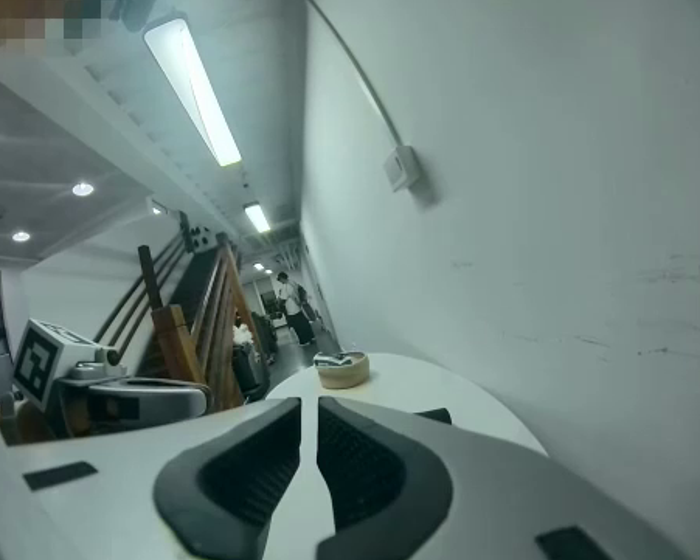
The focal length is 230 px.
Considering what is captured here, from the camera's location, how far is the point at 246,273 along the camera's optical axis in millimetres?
4253

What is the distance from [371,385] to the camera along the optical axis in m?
0.734

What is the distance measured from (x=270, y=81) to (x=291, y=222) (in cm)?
261.0

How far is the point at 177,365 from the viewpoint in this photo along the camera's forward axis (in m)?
1.181

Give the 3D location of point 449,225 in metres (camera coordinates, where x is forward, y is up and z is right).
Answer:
(0.511, 0.122, 0.225)

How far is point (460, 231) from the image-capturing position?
1.588ft

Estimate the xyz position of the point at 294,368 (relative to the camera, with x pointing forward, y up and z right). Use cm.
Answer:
(328.2, -133.1, -81.6)

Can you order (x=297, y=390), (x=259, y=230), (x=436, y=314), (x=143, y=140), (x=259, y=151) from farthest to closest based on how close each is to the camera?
(x=259, y=230) > (x=259, y=151) > (x=143, y=140) > (x=297, y=390) > (x=436, y=314)

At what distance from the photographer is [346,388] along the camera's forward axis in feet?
2.509

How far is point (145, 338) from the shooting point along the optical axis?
2324mm

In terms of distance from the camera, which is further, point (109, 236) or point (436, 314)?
point (109, 236)

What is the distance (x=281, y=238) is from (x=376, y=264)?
3.528m

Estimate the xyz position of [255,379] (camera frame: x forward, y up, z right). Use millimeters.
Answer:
(2446, -1171, -1085)

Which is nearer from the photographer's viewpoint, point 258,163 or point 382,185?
point 382,185

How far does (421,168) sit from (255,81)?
59.67 inches

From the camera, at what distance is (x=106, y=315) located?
181.6 centimetres

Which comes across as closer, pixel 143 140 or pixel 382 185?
pixel 382 185

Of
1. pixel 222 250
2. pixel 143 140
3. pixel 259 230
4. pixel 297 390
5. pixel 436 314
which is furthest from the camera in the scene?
pixel 259 230

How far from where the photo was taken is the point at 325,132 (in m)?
1.060

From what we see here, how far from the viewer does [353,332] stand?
2.074 metres

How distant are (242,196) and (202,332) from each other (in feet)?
5.972

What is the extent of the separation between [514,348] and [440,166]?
15.70 inches

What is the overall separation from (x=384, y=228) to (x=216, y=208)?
269.8cm
